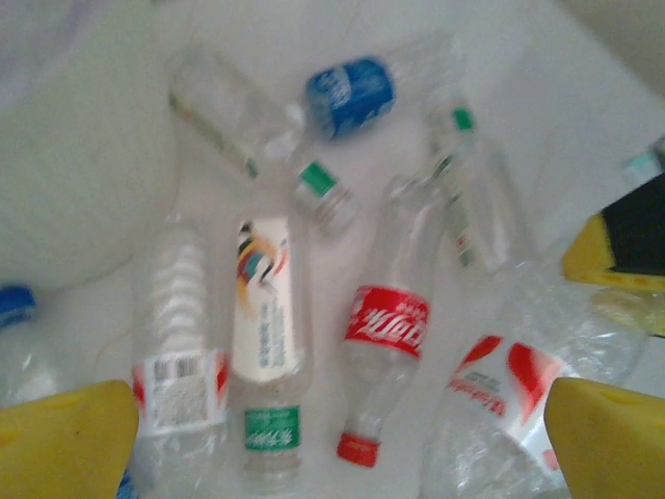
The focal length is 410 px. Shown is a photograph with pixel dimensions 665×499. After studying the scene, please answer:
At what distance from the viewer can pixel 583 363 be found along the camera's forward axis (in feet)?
0.697

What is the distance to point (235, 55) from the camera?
44.0 cm

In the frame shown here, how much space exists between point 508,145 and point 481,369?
331mm

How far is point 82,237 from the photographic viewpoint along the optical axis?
26.9 centimetres

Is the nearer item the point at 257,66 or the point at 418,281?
the point at 418,281

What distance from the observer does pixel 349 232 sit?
0.391 m

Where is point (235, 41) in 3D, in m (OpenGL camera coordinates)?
(-0.108, 0.229, -0.447)

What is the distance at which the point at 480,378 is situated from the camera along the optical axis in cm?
21.1

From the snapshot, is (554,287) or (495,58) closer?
(554,287)

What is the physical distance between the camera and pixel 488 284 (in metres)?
0.399

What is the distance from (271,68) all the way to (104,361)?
1.083ft

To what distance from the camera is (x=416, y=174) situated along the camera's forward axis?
42.9 cm

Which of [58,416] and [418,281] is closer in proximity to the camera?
[58,416]

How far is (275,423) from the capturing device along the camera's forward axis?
11.13 inches

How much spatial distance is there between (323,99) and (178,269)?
200 millimetres

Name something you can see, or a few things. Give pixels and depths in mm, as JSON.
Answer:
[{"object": "red-capped cola bottle", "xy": [387, 333], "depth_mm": 303}, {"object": "white-labelled bottle", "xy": [268, 333], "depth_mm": 288}]

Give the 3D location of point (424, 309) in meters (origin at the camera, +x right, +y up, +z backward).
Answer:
(0.072, -0.047, -0.322)

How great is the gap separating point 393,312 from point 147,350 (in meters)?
0.175
